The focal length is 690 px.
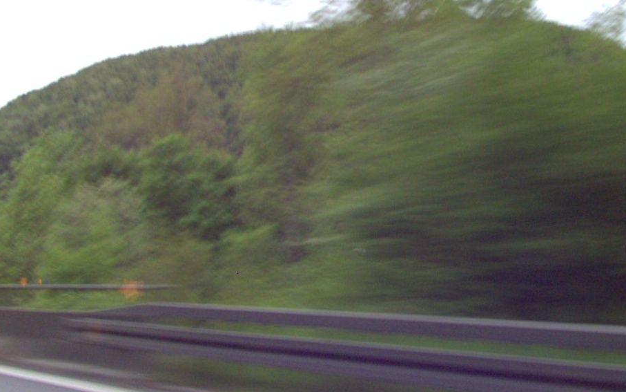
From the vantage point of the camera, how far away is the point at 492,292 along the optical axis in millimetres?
9003

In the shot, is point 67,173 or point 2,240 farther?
point 67,173

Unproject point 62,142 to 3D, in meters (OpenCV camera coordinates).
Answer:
(-18.55, -3.76, 51.80)

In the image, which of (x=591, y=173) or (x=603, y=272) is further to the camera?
(x=603, y=272)

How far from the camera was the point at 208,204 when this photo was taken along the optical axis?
4683 centimetres

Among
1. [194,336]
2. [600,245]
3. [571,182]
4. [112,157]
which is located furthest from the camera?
[112,157]

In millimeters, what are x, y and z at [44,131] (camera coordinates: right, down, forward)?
(-19845, -4588, 51832)

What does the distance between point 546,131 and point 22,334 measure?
27.3ft

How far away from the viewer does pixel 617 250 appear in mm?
8543

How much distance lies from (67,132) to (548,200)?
47.6 metres

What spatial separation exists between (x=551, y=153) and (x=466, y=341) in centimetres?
370

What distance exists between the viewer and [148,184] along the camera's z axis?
46.1 metres

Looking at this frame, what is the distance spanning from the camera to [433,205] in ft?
31.6

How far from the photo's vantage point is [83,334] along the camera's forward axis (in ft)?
31.1

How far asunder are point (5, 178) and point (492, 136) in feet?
118

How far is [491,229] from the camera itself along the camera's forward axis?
29.1ft

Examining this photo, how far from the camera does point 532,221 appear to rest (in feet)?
30.8

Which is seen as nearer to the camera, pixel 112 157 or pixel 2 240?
pixel 2 240

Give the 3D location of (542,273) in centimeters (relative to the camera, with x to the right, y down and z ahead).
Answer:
(344, 113, 1023)

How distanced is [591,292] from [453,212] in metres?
2.33

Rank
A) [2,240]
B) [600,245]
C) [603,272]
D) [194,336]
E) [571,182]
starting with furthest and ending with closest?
[2,240]
[603,272]
[571,182]
[600,245]
[194,336]

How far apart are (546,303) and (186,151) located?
129 ft

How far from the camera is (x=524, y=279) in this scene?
10.4m
